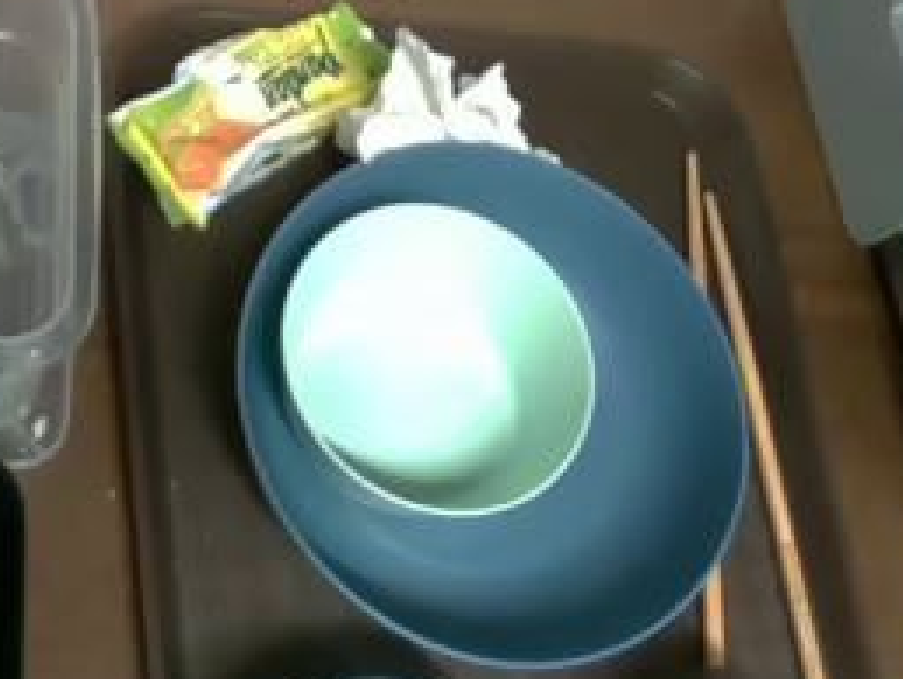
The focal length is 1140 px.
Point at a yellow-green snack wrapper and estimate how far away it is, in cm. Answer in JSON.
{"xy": [264, 89], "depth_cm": 45.4}
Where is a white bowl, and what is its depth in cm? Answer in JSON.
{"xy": [435, 334], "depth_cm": 45.3}
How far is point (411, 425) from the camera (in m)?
0.44
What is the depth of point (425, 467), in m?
0.44
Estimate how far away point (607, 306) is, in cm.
46.6
